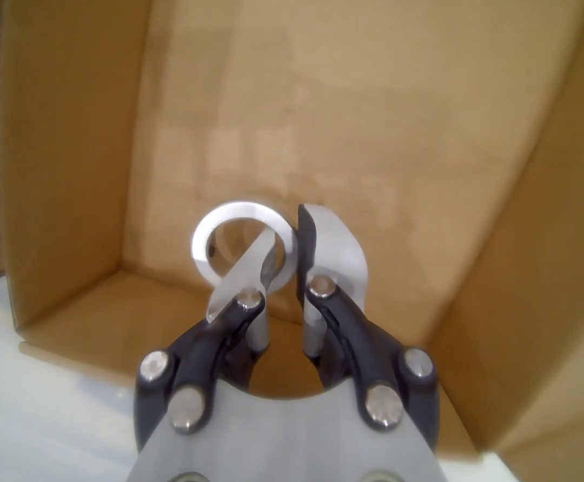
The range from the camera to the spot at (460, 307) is 14.9 centimetres.
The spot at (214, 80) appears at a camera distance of 12.1 centimetres.
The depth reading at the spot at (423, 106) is 12.2 centimetres.
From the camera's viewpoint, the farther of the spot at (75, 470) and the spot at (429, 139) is the spot at (75, 470).
